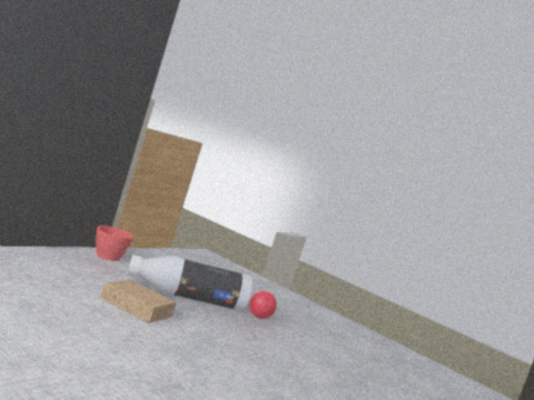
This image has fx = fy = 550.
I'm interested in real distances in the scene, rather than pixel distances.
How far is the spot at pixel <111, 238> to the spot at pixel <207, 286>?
7.3 inches

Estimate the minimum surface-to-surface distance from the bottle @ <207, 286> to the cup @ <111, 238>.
2.8 inches

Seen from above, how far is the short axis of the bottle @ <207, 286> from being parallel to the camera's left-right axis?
77 degrees

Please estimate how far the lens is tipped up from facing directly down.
84 degrees

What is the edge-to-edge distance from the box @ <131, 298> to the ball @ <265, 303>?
5.4 inches

